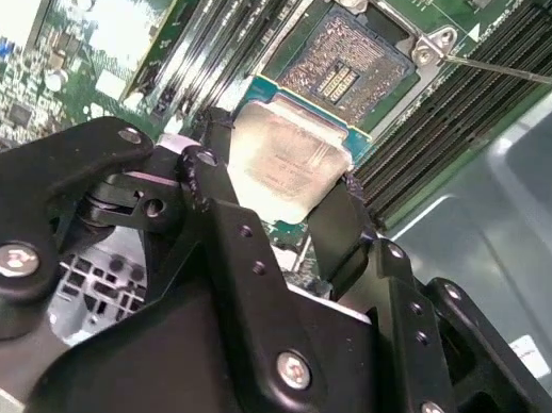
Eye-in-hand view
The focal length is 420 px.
how far away is the spot at column 319, row 135 from the camera in this shot
A rough figure will do. Answer in a sentence.
Looking through the camera, the spot at column 319, row 135 is about 0.14 m away.
Distance from camera: which is greater, the spot at column 526, row 38 or the spot at column 229, row 245? Answer in a sentence.
Of the spot at column 526, row 38 and the spot at column 229, row 245, the camera is farther from the spot at column 526, row 38.
Less than 0.2 m between the lens and the spot at column 488, row 410? Return a boolean.
true
